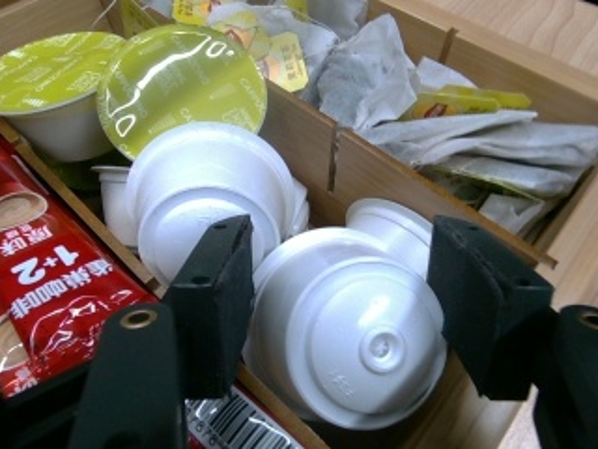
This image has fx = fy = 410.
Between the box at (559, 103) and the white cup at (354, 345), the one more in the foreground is the white cup.
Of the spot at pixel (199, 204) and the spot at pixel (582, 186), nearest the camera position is the spot at pixel (199, 204).
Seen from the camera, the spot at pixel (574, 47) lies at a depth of 26.8 centimeters.
